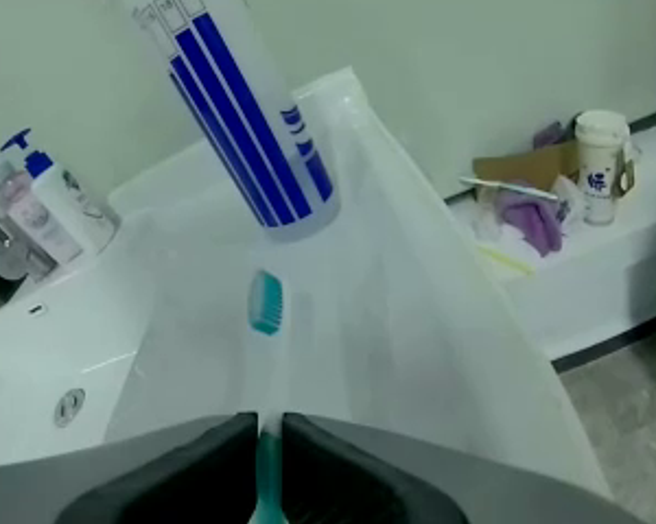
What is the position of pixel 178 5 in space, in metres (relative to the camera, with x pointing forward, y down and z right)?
(0.125, -0.127, -0.069)

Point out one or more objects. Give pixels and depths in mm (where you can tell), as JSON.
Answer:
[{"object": "blue-striped spray bottle", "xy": [217, 70], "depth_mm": 148}, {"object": "teal toothbrush", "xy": [263, 304]}, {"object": "white sink", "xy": [412, 280], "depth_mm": 143}]

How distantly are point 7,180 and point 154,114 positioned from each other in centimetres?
27.6

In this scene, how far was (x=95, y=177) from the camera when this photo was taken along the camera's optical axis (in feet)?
1.819

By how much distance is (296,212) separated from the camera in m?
0.207

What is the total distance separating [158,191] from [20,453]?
45.7 centimetres

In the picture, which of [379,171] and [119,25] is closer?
[379,171]

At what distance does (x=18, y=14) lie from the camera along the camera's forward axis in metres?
0.335

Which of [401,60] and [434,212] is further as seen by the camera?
[401,60]

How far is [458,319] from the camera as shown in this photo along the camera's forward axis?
0.385 feet

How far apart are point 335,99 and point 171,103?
0.340 meters

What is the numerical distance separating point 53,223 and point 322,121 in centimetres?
36.8

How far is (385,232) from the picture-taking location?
17.5 centimetres

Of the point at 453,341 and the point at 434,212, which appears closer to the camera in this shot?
the point at 453,341

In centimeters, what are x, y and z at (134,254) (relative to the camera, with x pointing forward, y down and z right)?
(34.0, -0.8, -22.2)

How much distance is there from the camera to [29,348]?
1.318ft

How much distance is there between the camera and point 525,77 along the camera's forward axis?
21.14 inches

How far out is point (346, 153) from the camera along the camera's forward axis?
262 millimetres
